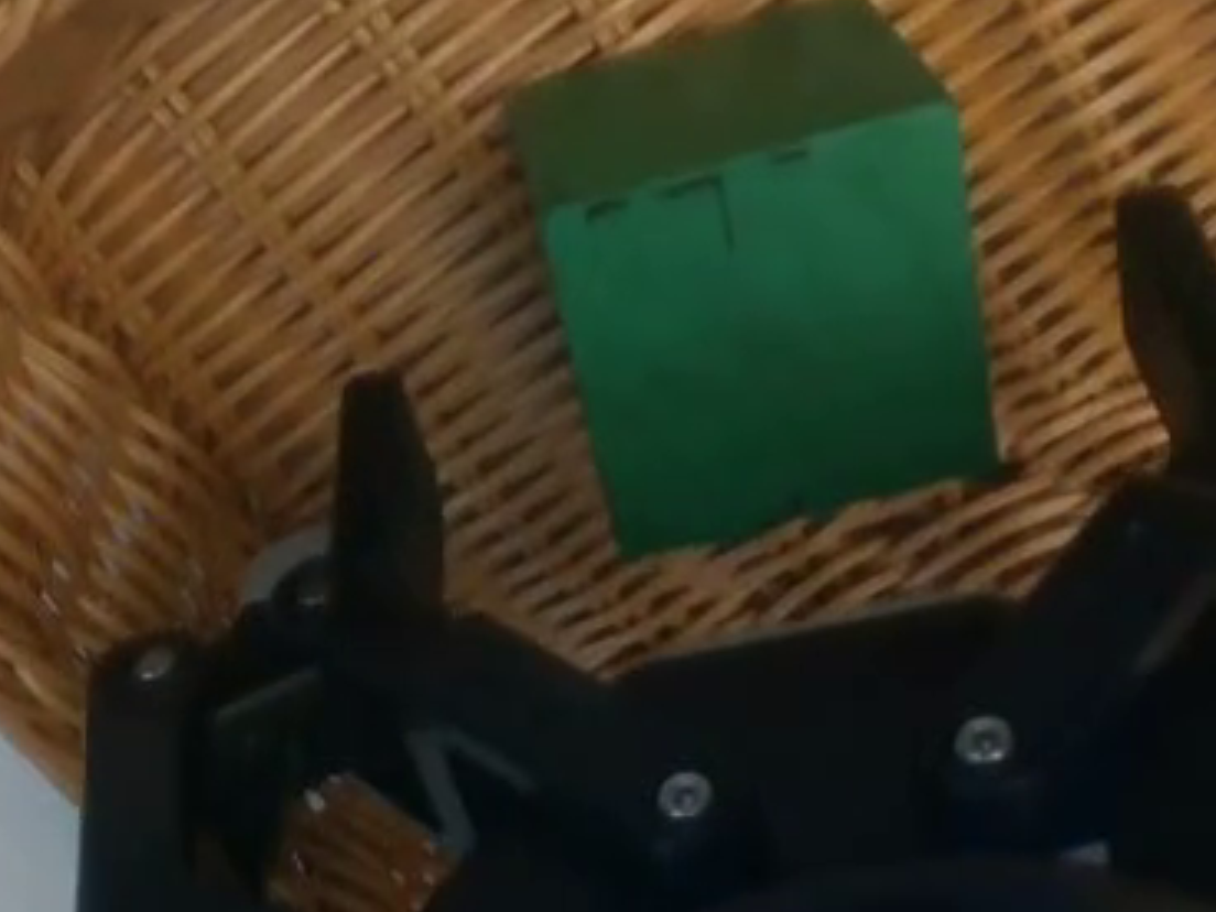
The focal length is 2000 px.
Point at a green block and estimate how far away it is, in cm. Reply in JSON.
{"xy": [748, 190], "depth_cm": 23.2}
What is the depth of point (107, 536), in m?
0.290
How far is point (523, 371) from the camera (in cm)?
30.1
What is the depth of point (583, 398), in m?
0.245
